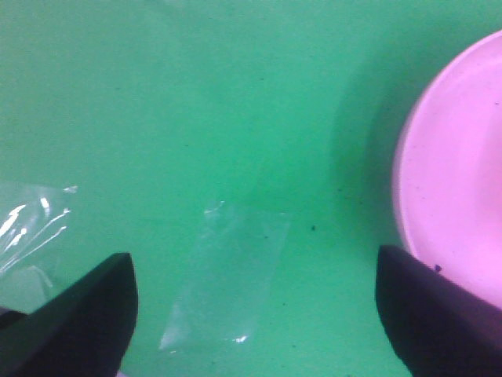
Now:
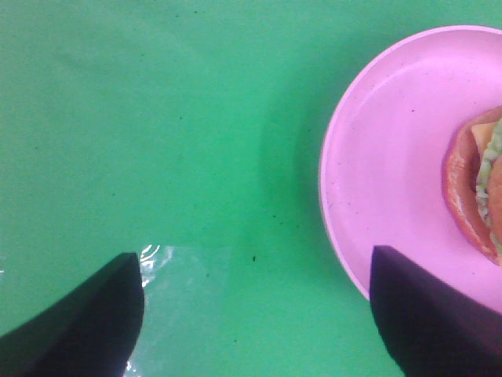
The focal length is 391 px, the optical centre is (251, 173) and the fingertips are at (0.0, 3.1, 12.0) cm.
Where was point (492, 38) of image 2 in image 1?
out of view
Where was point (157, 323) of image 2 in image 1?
[211, 275]
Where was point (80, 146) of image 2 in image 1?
[161, 94]
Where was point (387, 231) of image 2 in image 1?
[450, 220]
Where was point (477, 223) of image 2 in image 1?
out of view
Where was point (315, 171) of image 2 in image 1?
[387, 151]
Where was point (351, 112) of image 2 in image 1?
[436, 97]
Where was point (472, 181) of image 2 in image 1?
out of view
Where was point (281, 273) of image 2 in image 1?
[338, 247]
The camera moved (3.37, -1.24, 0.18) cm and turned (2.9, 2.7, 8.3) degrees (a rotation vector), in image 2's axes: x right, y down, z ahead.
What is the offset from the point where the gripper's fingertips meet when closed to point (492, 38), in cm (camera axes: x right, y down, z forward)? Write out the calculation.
Same point in image 1: out of view, so can't triangulate
Estimated depth ≈ 27.8 cm
Right of the camera ≈ 17.0 cm
Down from the camera ≈ -9.5 cm
From the fingertips = (right, down, depth) − fingertips = (17.0, -9.5, 27.8) − (0.0, 3.1, 12.0) = (17.0, -12.6, 15.8) cm
Between the fingers? no
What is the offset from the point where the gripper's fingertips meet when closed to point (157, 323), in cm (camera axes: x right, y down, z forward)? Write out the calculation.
Same point in image 1: (211, 275)
Lens distortion: small
Without the rotation = (211, 275) rotated by (-2.9, -2.7, -8.3) degrees = (209, 303)
Shift in x = 209 − 157 = 52 px
Pixels from centre = 209 − 251 = -42 px
Depth = (focal length × move right − pixels from centre × move ahead) / shift = (391 × 3.37 − (-42) × 0.18) / 52 = (1317.67 − (-7.56)) / 52 = 1325.23 / 52 = 25.5 cm
Right of the camera = (x − centre x) × depth / focal length = (157 − 251) × 25.5 / 391 = -6.1 cm
Down from the camera = (y − centre y) × depth / focal length = (323 − 173) × 25.5 / 391 = 9.8 cm
From the fingertips = (right, down, depth) − fingertips = (-6.1, 9.8, 25.5) − (0.0, 3.1, 12.0) = (-6.1, 6.7, 13.5) cm
Between the fingers? no
